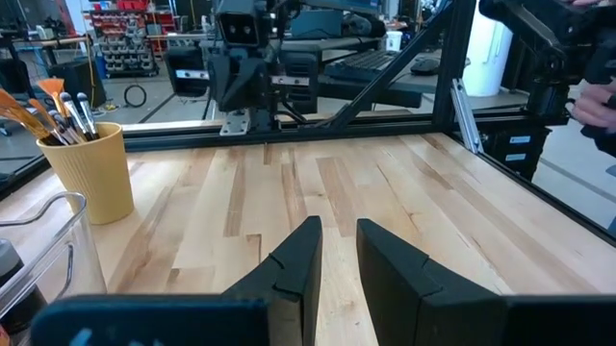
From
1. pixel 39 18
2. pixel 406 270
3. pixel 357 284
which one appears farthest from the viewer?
pixel 39 18

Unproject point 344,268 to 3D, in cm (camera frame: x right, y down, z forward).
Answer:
(3.2, 9.0, 30.1)

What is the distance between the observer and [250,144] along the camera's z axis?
0.593m

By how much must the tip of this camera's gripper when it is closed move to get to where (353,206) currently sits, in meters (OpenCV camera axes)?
(0.045, 0.020, 0.289)

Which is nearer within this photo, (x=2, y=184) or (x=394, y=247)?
(x=394, y=247)

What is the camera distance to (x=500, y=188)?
43.1 cm

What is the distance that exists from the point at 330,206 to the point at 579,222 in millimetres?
291

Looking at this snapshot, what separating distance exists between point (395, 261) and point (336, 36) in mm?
1079

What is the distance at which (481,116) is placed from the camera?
2.157 ft

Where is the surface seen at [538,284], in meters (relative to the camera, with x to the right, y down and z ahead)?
(0.205, 0.099, 0.278)

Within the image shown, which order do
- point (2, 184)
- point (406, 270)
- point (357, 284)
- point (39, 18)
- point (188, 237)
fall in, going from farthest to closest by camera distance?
point (39, 18) > point (2, 184) > point (188, 237) > point (357, 284) > point (406, 270)

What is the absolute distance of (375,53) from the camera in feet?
3.380

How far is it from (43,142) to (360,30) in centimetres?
100.0

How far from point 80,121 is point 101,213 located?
0.112 m

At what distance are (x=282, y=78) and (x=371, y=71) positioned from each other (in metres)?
0.432

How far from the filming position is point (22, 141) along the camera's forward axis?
2882 millimetres

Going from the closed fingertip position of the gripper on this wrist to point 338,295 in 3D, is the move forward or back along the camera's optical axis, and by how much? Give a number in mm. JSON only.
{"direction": "forward", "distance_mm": 163}

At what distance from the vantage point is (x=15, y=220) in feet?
1.249

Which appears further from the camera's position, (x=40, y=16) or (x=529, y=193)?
(x=40, y=16)

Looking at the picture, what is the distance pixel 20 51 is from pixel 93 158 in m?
4.066

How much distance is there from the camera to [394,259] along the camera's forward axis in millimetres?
73

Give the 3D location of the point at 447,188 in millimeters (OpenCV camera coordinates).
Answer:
(190, 18, 434)

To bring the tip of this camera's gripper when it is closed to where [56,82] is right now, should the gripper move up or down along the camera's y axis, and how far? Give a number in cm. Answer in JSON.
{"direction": "up", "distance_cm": 13.0}

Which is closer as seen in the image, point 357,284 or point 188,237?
point 357,284

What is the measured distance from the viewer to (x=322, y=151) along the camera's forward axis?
55.8cm

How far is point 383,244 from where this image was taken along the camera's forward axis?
83mm

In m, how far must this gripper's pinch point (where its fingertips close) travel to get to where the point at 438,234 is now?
0.274
